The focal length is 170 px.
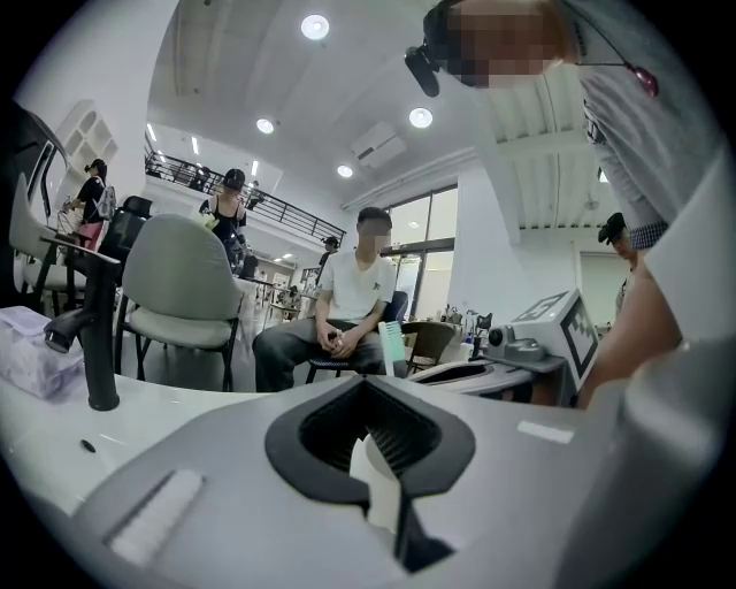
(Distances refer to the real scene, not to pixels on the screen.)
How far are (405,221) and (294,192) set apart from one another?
391.0cm

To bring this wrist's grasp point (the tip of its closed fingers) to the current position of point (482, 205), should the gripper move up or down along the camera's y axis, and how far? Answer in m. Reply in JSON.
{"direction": "up", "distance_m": 1.936}

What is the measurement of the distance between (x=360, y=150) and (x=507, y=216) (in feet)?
14.19

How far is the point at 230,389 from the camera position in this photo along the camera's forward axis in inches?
29.92

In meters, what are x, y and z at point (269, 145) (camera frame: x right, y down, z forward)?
(-3.058, -4.677, 4.085)

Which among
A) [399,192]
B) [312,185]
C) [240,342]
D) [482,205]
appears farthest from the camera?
[312,185]

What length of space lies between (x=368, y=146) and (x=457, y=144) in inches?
92.47

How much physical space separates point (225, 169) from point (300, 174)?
2.60 m

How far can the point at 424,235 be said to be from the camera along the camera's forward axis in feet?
14.78

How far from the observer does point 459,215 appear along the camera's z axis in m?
3.48

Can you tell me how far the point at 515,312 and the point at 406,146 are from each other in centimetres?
470.4

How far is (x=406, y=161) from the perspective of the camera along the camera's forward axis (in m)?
4.26

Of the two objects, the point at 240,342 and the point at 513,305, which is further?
the point at 513,305

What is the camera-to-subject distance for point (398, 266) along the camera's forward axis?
5065 millimetres

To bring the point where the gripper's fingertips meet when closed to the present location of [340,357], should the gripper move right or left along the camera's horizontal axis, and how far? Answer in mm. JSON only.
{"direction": "left", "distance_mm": 112}

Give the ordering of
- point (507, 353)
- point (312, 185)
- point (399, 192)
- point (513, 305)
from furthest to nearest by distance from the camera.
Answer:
point (312, 185) → point (399, 192) → point (513, 305) → point (507, 353)

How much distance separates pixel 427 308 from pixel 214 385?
414.5 centimetres

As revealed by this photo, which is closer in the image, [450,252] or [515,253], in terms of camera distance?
[515,253]

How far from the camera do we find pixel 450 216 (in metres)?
3.99

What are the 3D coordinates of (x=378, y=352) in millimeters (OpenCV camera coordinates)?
(52, 246, 692)

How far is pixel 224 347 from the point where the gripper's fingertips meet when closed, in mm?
729

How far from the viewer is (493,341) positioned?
15.6 cm

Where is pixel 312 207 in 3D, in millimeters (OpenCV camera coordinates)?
(-1947, -3076, 5741)

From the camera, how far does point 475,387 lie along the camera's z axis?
0.10m

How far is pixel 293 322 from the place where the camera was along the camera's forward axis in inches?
26.85

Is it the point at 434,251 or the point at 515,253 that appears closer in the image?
the point at 515,253

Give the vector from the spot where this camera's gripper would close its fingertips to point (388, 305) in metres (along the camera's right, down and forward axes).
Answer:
(0.117, 0.019, 0.882)
